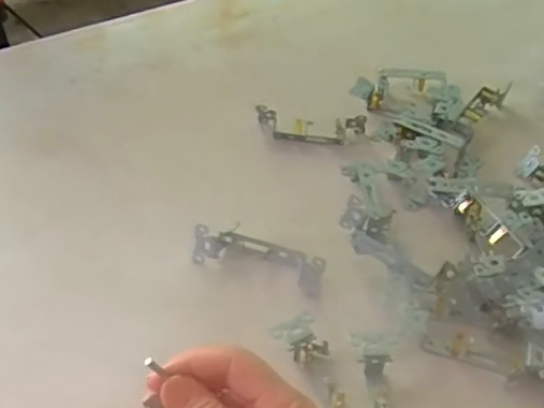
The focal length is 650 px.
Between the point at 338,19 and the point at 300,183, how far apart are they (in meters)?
0.31

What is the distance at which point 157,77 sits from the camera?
709 millimetres

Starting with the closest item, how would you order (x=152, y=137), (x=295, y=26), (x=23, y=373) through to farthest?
(x=23, y=373) < (x=152, y=137) < (x=295, y=26)

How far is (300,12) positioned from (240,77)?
0.16 meters

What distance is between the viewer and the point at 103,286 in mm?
501

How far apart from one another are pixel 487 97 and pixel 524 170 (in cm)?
9.7

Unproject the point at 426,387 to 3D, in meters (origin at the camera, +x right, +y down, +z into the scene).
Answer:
(0.105, 0.124, 0.437)

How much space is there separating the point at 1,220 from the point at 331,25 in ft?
1.49

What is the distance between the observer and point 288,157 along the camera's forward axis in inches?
23.83

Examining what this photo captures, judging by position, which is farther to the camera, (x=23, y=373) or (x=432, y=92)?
(x=432, y=92)

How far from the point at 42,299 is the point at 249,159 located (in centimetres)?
21.9

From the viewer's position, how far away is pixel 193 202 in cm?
55.7

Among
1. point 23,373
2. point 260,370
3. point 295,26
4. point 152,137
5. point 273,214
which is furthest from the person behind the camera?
point 295,26

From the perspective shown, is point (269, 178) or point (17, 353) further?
point (269, 178)

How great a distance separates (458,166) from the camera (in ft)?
1.98

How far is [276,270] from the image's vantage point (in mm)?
509

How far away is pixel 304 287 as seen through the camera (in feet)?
1.63

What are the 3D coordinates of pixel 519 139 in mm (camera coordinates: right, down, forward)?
(239, -63, 619)

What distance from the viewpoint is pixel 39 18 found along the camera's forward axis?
2.60 metres

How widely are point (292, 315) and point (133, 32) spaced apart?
451mm

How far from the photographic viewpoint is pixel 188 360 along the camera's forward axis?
1.161 feet

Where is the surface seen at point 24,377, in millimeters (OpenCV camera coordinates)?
(-169, 118, 445)
